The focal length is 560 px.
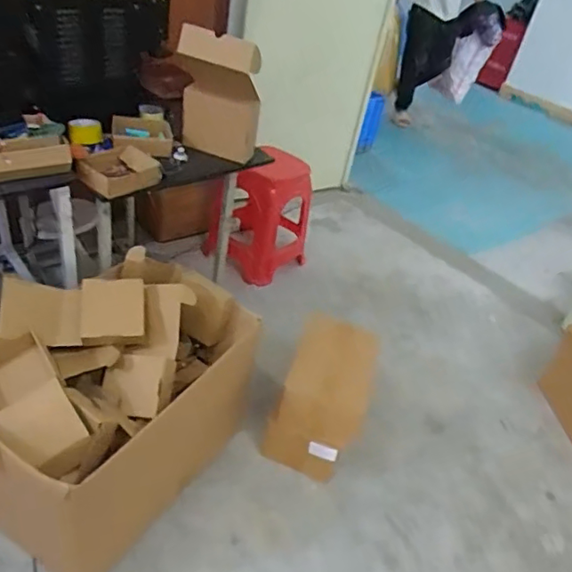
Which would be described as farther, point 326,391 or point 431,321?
point 431,321

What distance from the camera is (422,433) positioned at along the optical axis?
1.829 m

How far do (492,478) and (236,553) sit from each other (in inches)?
33.56

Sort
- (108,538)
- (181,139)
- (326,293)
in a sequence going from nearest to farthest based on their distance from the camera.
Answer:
(108,538) → (181,139) → (326,293)

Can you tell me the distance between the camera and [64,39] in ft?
4.431

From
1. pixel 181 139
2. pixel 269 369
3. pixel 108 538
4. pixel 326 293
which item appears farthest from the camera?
pixel 326 293

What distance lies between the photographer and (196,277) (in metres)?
1.561

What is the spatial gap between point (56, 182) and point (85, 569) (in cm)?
99.0

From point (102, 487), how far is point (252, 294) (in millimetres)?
1014

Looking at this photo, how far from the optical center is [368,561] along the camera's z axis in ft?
4.813

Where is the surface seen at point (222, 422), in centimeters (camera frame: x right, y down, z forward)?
(-16.8, 36.3, 144.2)

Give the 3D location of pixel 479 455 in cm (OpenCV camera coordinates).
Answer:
(62.3, 55.3, 180.7)

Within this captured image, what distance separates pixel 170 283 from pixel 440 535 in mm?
1032

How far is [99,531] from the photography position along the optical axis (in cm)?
141.9

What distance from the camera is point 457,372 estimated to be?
2.206 metres

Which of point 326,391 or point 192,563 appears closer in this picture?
point 192,563

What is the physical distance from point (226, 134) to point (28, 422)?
39.54 inches

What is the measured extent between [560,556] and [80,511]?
4.394 ft

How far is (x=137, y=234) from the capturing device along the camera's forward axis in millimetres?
2327

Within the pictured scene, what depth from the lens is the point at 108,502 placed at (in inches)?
56.37

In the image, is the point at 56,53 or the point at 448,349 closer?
the point at 56,53

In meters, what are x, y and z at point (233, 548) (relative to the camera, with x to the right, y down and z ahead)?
(-0.140, 0.696, 1.428)

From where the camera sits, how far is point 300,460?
1.579 metres
